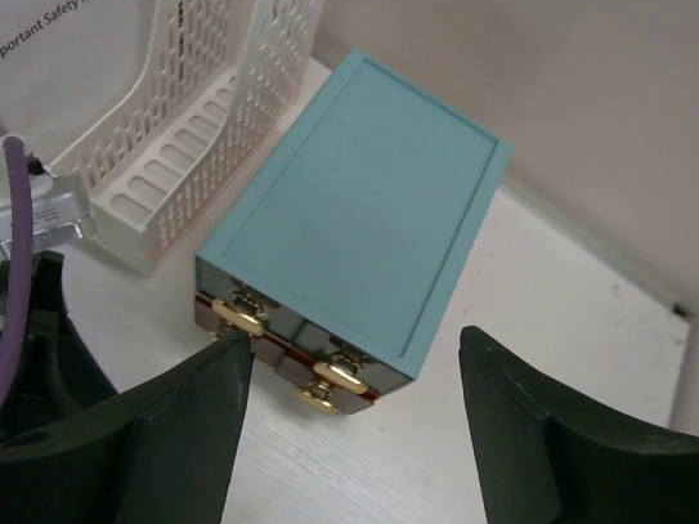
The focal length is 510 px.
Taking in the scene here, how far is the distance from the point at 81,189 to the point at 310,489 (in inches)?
11.86

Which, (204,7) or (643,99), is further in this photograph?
(643,99)

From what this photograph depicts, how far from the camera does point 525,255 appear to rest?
0.578 m

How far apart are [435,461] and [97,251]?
35.3cm

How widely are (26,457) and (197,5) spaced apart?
448mm

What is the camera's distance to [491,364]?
0.109m

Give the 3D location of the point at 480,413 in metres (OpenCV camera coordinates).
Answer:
(0.031, 0.036, 0.119)

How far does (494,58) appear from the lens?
517 mm

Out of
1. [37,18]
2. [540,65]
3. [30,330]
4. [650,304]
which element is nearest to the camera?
[30,330]

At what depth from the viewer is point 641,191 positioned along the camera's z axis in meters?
0.539

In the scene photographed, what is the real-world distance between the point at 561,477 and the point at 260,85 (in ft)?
1.397

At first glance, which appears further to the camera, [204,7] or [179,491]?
[204,7]

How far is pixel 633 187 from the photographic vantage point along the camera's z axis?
539 millimetres

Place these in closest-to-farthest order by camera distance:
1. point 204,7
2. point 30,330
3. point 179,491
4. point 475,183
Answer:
point 179,491, point 30,330, point 475,183, point 204,7

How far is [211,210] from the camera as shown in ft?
1.630

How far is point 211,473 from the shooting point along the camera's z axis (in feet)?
0.365

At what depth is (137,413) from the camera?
0.086 m

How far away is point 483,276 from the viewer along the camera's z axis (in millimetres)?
550

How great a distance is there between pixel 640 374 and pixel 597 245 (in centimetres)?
16.1

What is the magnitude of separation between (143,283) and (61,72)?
0.176 meters

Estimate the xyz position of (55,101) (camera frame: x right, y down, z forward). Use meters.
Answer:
(-0.211, -0.116, 0.376)

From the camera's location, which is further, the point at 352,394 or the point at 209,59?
the point at 209,59

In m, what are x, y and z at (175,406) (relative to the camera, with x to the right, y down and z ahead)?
(-0.031, 0.026, 0.093)
